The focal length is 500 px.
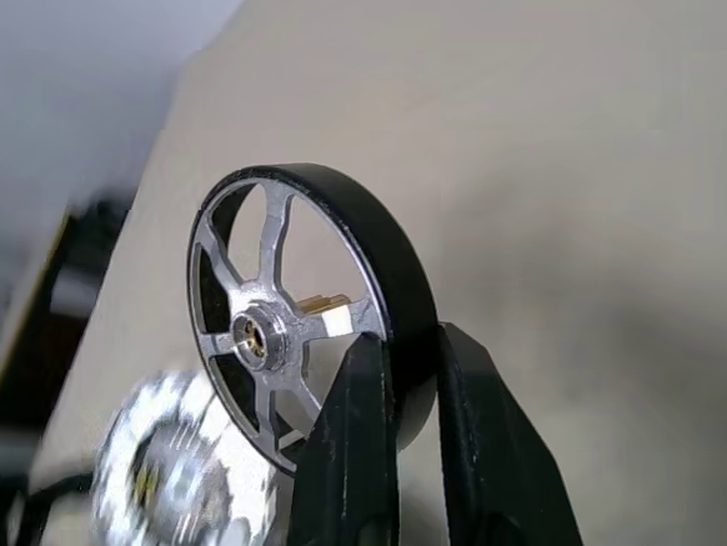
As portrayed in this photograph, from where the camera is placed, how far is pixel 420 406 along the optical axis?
94mm

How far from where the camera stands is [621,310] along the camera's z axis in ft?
0.420

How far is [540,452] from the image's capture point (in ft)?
0.221

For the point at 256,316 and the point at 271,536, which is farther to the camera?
the point at 271,536

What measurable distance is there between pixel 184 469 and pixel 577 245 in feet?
0.532

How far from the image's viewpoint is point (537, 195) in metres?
0.162

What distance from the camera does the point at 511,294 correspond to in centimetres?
15.4

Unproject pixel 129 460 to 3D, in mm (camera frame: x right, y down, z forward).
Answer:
(-98, 79, 206)

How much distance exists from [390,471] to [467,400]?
0.051 ft

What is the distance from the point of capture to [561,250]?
0.485ft

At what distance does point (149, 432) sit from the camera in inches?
8.02

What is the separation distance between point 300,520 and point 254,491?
0.124 metres

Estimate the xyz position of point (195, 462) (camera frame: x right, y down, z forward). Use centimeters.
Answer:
(-6.4, 7.3, 18.8)

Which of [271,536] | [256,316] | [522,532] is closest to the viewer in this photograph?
[522,532]

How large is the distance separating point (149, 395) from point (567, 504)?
19.0 cm

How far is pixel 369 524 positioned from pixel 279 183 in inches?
2.62

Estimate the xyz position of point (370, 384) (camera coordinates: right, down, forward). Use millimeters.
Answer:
(1, 17, 77)

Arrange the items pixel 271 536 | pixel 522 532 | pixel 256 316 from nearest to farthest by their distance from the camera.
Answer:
pixel 522 532 < pixel 256 316 < pixel 271 536

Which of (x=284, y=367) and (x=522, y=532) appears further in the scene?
(x=284, y=367)

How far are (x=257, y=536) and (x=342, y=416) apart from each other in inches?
4.72

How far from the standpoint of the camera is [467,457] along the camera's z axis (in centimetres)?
6.5

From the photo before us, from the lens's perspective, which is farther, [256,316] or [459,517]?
[256,316]

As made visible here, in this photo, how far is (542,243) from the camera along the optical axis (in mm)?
154
